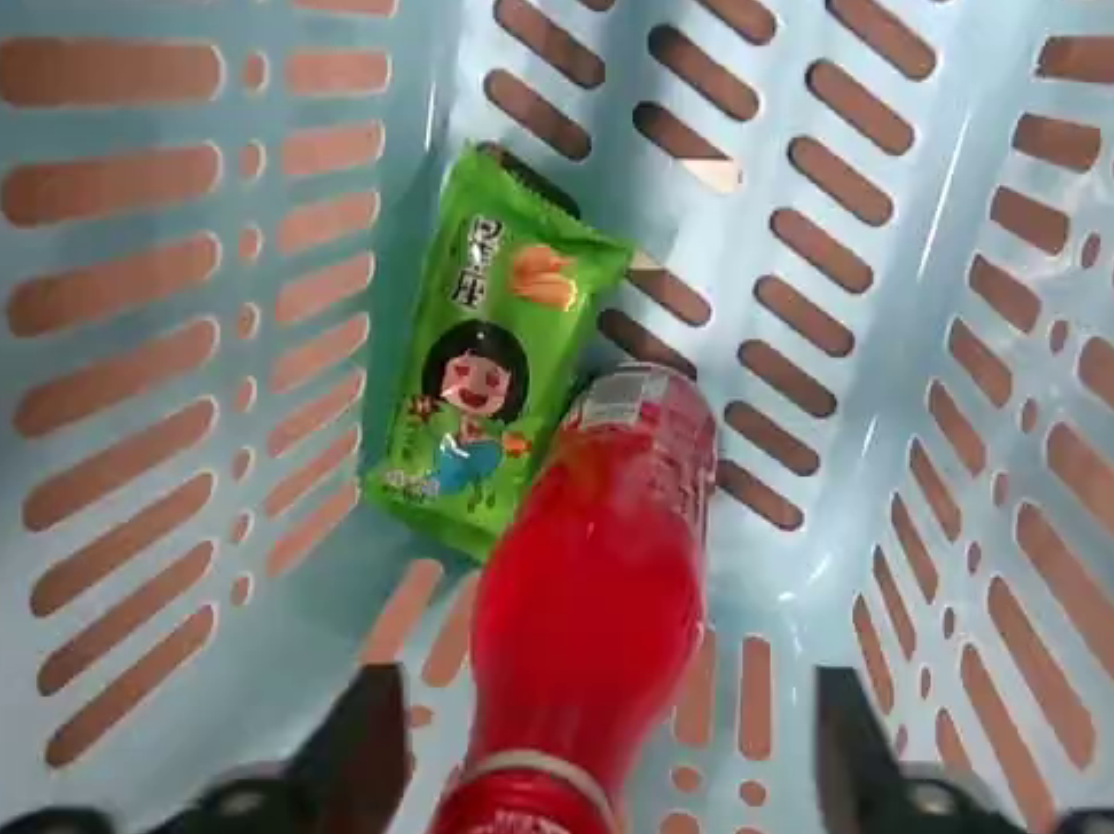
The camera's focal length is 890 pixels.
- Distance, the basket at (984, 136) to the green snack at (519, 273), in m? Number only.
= 0.140
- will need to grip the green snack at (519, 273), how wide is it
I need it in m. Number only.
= 0.050
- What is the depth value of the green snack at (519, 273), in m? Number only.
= 0.256
